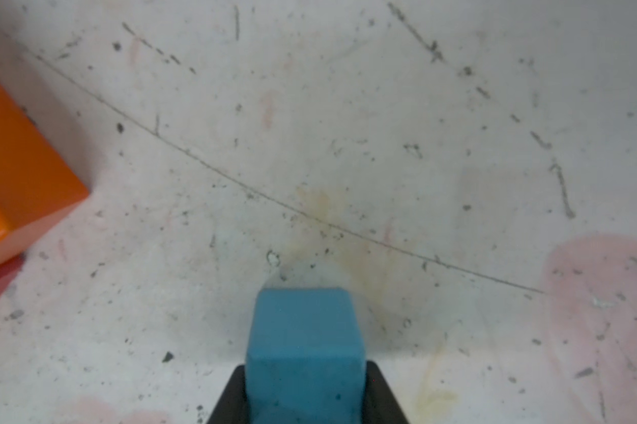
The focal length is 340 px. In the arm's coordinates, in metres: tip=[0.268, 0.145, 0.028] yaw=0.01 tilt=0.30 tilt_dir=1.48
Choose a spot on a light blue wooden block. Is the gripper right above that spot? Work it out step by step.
Light blue wooden block: pixel (304, 366)
Going straight down, the gripper lands at: (301, 386)
Offset right in the image ~ 0.000 m
Offset up in the image ~ 0.016 m
Image right, in the arm's axes = (cos(yaw), sin(yaw)) = (cos(0.01), sin(0.01)) = (1.000, 0.010)
Image up, in the arm's axes = (-sin(yaw), cos(yaw)) = (-0.010, 1.000)
Move = offset right * image right + offset up * image up = 0.000 * (1.000, 0.010) + 0.016 * (-0.010, 1.000) = (0.000, 0.016) m
Target = tip + move = (0.268, 0.145) + (0.000, 0.016) = (0.268, 0.161) m
Length of the move = sqrt(0.000**2 + 0.016**2) = 0.016 m
Lined up (within 0.02 m)? 0.016 < 0.02, so yes
